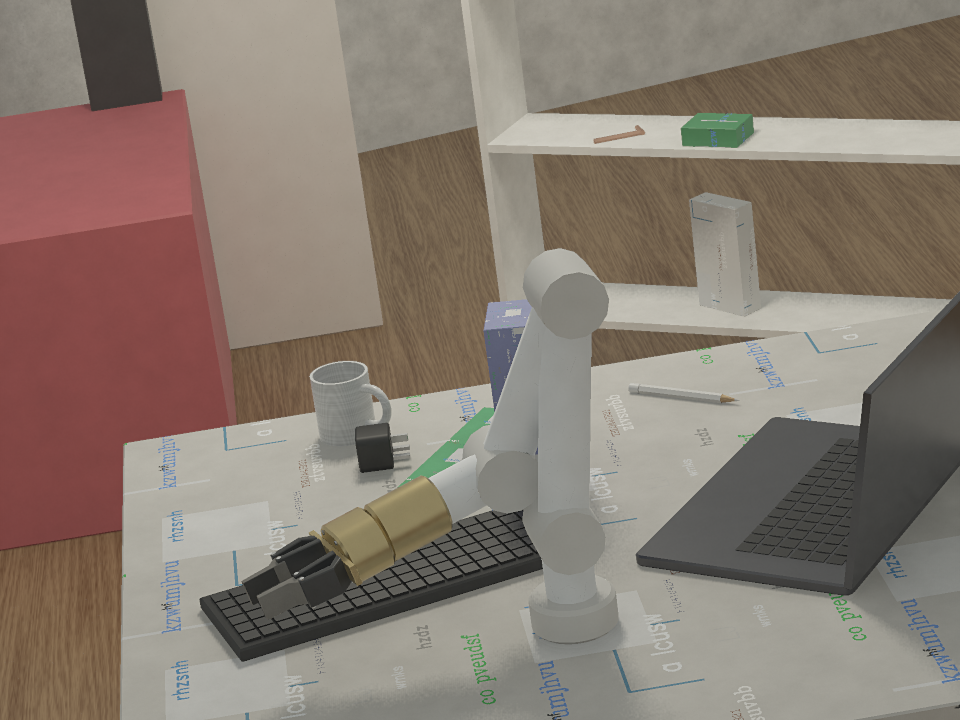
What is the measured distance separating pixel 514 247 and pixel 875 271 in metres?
1.042

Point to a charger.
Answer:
(378,447)

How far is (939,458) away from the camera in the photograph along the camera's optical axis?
2593 mm

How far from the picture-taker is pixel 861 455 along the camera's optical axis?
2374 mm

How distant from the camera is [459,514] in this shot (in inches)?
95.20

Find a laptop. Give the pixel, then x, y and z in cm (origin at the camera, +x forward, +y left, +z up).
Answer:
(810,477), at (265.9, -33.6, -12.0)

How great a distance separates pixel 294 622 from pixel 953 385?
68.6 cm

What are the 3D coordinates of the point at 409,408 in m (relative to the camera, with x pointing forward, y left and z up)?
(2.985, 0.081, -0.055)

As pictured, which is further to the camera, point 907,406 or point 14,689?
point 14,689

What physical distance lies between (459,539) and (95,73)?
7.301 feet

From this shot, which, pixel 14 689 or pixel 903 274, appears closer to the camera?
pixel 14 689

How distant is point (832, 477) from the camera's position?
2653mm

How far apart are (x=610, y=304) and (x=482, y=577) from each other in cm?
158.9

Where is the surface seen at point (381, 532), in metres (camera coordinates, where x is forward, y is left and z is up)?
(2.377, 0.090, -0.157)

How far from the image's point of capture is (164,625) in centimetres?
256.4

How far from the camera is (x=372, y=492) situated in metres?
2.788

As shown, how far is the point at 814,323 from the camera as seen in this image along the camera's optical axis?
3.920 metres

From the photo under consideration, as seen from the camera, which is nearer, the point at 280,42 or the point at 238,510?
the point at 238,510

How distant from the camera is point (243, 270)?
15.975 feet
